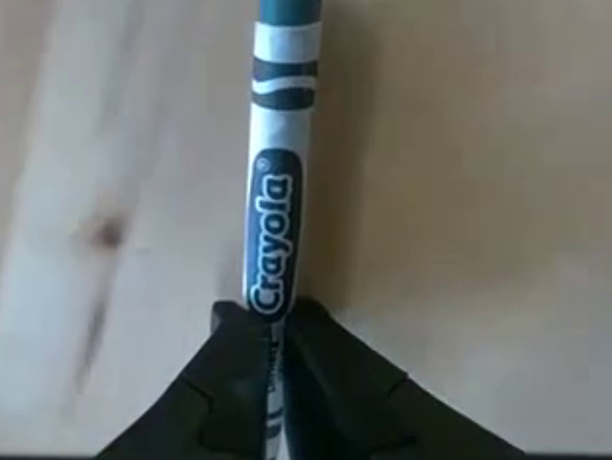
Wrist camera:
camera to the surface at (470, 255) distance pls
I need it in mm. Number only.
103
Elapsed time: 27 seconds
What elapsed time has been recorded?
The recorded elapsed time is 27 seconds.
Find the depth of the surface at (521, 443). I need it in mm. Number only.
120
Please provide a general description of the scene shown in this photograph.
A white Crayola drawing tool with dark bands and a teal end is positioned between the dark jaws of a gripper. Behind it is a light wooden surface with visible grain and a brown knot. A soft shadow falls on the wood to the right.
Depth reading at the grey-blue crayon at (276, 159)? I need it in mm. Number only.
88
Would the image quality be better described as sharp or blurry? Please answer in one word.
Blurry
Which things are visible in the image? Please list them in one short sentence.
The image shows a Crayola marker or crayon, a pair of dark gripper jaws and a wooden surface.
